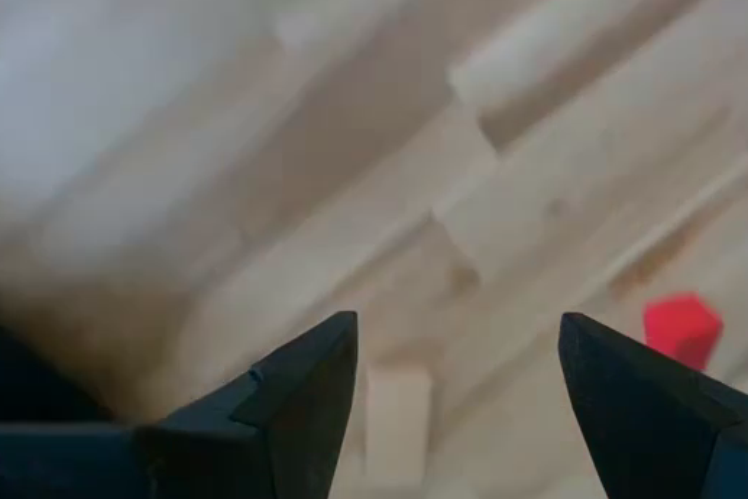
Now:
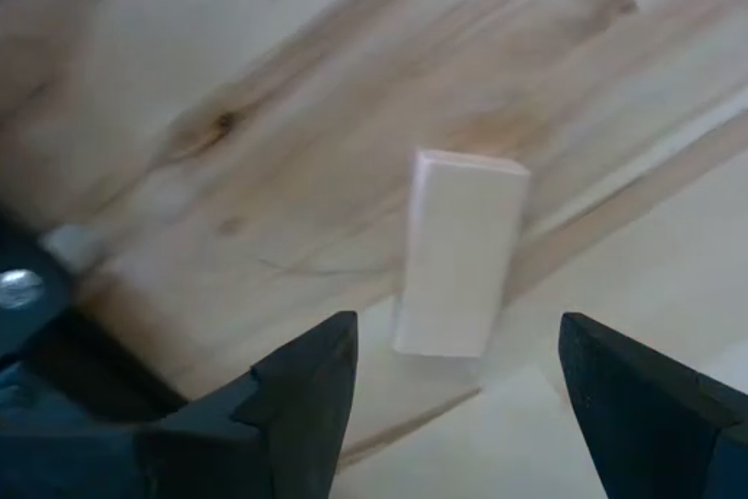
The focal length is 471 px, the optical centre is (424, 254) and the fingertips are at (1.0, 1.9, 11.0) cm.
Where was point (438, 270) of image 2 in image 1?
[386, 434]
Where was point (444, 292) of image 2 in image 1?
[392, 446]
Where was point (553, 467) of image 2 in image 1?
out of view
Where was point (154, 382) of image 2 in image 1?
out of view
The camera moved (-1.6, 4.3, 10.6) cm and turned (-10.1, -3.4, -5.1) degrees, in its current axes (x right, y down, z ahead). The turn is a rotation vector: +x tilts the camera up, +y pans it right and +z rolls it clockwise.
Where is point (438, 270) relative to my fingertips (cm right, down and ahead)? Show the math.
Match in image 1: (386, 434)
Lens distortion: small
With the camera's turn undone = (386, 434) rotated by (10.1, 3.4, 5.1) degrees = (404, 341)
Parallax in y = 341 - 270 = 71 px
Pixels from centre = 341 - 254 = 87 px
Depth = (focal length * move down - pixels from centre * move ahead) / parallax = (471 * 4.3 - 87 * 10.6) / 71 = (2025.3 - 922.2) / 71 = 1103.1 / 71 = 15.5 cm
Right of the camera = (x - centre x) * depth / focal length = (438 - 424) * 15.5 / 471 = 0.5 cm
Down from the camera = (y - centre y) * depth / focal length = (270 - 254) * 15.5 / 471 = 0.5 cm
From the fingertips = (right, down, depth) - fingertips = (0.5, 0.5, 15.5) - (1.0, 1.9, 11.0) = (-0.5, -1.4, 4.5) cm
Between the fingers? no
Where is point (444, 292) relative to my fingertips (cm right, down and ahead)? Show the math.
Match in image 1: (392, 446)
Lens distortion: small
With the camera's turn undone = (392, 446) rotated by (10.1, 3.4, 5.1) degrees = (409, 352)
Parallax in y = 352 - 292 = 60 px
Pixels from centre = 352 - 254 = 98 px
Depth = (focal length * move down - pixels from centre * move ahead) / parallax = (471 * 4.3 - 98 * 10.6) / 60 = (2025.3 - 1038.8) / 60 = 986.5 / 60 = 16.4 cm
Right of the camera = (x - centre x) * depth / focal length = (444 - 424) * 16.4 / 471 = 0.7 cm
Down from the camera = (y - centre y) * depth / focal length = (292 - 254) * 16.4 / 471 = 1.3 cm
From the fingertips = (right, down, depth) - fingertips = (0.7, 1.3, 16.4) - (1.0, 1.9, 11.0) = (-0.3, -0.6, 5.4) cm
Between the fingers? no
